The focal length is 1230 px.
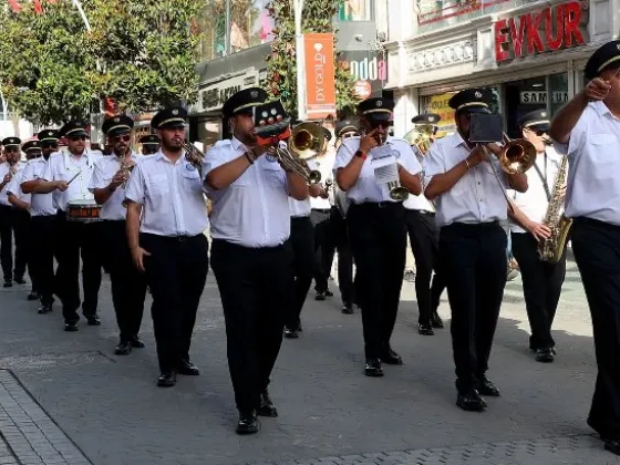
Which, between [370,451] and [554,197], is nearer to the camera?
[370,451]

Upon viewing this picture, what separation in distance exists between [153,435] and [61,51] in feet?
112

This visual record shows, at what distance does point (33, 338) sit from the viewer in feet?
36.5

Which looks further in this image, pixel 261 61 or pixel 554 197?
pixel 261 61

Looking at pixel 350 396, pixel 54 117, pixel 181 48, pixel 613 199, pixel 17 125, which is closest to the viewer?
pixel 613 199

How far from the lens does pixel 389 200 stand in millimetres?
8767

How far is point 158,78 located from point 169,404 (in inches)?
1079

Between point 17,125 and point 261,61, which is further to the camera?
point 17,125

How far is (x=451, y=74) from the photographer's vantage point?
25447 mm

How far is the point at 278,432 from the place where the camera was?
6.85 metres

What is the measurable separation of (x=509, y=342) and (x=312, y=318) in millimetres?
2502

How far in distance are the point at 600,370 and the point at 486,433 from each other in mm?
741

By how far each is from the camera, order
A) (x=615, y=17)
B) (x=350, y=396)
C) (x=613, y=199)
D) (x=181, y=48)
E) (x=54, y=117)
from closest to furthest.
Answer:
(x=613, y=199) < (x=350, y=396) < (x=615, y=17) < (x=181, y=48) < (x=54, y=117)

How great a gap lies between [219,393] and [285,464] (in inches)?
79.7

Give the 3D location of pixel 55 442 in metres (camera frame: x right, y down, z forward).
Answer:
(-1.39, 1.15, 6.72)

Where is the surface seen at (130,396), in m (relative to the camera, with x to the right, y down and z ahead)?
(-1.18, 1.08, 8.04)

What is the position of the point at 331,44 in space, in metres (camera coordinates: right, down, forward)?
(0.44, -3.85, 25.17)

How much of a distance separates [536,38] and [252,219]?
1617cm

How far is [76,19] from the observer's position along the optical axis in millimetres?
39261

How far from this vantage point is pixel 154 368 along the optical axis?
9235 mm

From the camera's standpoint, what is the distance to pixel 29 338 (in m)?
11.1

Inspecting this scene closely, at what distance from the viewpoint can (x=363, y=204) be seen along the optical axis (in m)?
8.87

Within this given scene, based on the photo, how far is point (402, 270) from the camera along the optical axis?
8.80 meters
